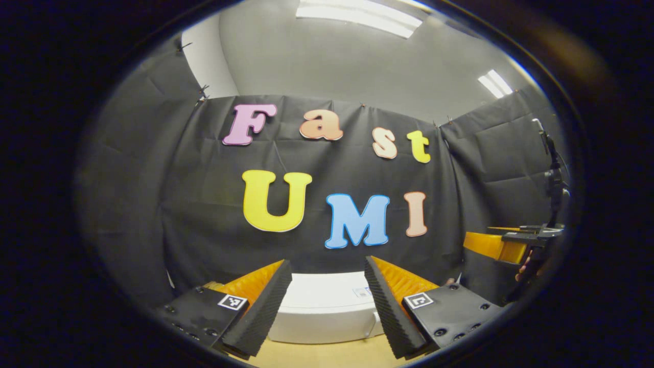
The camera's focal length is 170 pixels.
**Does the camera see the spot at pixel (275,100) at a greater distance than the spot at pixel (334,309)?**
Yes.

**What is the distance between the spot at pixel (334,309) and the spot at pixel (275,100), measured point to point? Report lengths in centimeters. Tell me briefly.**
Somewhere around 125.3cm.

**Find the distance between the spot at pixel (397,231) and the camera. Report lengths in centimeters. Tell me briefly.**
About 81.9cm.

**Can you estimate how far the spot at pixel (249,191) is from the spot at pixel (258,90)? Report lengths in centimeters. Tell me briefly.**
Looks like 227.7cm.

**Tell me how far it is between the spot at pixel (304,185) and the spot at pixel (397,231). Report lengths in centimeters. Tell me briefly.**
Around 58.1cm, point to point.

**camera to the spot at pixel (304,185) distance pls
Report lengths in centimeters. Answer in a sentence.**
The spot at pixel (304,185) sits about 77.1cm away.

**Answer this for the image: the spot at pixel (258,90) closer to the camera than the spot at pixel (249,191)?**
No.

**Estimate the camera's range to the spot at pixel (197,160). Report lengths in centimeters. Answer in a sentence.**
It's about 66.5cm away.

